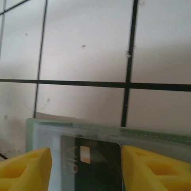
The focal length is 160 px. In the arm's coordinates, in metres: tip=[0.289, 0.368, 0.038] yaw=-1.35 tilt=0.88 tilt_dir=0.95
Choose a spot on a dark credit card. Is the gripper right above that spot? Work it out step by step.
Dark credit card: at (92, 161)
Where the gripper would land: (104, 149)
Error right in the image ≈ -0.010 m
Error up in the image ≈ -0.009 m
Image right, in the arm's axes = (cos(yaw), sin(yaw)) = (cos(-1.35), sin(-1.35)) = (0.219, -0.976)
Image up, in the arm's axes = (-sin(yaw), cos(yaw)) = (0.976, 0.219)
Move = error right · image right + error up · image up = -0.010 · (0.219, -0.976) + (-0.009) · (0.976, 0.219) = (-0.011, 0.008) m
Goal = tip + move = (0.289, 0.368) + (-0.011, 0.008) = (0.278, 0.376) m
Length of the move = √((-0.011)² + 0.008²) = 0.014 m
Lined up (within 0.02 m)? 0.014 < 0.02, so yes
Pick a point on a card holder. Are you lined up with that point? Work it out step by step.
Card holder: at (46, 124)
Where the gripper would land: (104, 149)
Error right in the image ≈ -0.055 m
Error up in the image ≈ 0.018 m
Image right, in the arm's axes = (cos(yaw), sin(yaw)) = (cos(-1.35), sin(-1.35)) = (0.219, -0.976)
Image up, in the arm's axes = (-sin(yaw), cos(yaw)) = (0.976, 0.219)
Move = error right · image right + error up · image up = -0.055 · (0.219, -0.976) + 0.018 · (0.976, 0.219) = (0.006, 0.058) m
Goal = tip + move = (0.289, 0.368) + (0.006, 0.058) = (0.295, 0.426) m
Length of the move = √(0.006² + 0.058²) = 0.058 m
Lined up (within 0.02 m)? 0.058 ≥ 0.02, so no
